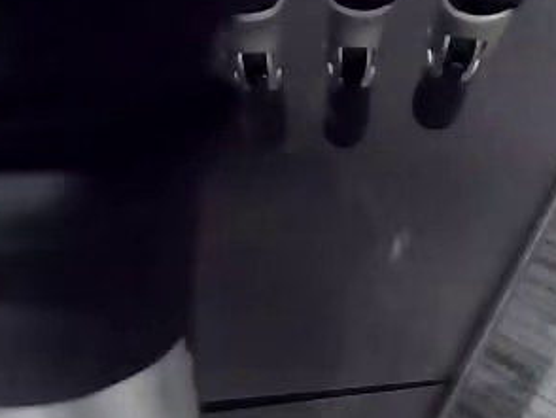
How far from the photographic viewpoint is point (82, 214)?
2.13 inches

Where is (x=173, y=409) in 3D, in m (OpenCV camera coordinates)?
(-0.013, 0.024, 0.067)

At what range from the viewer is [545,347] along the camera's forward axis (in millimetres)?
625

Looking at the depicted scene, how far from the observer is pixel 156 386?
0.065 m

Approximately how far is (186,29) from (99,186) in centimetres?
1.6

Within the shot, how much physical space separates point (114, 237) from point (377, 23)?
95 millimetres

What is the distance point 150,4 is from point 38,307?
0.030 meters

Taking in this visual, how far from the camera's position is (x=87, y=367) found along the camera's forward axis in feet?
0.195

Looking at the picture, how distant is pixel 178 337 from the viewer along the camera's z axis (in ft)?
0.221

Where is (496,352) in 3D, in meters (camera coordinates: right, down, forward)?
(0.259, 0.170, 0.658)

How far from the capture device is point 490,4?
11.9 centimetres

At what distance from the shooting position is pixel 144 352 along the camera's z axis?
0.206 feet

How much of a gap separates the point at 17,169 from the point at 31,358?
0.065 feet

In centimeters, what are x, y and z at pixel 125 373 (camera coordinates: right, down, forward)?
(-1.7, 1.8, 6.1)

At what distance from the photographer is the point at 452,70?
0.493 feet

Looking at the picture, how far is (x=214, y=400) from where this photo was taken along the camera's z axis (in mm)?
234
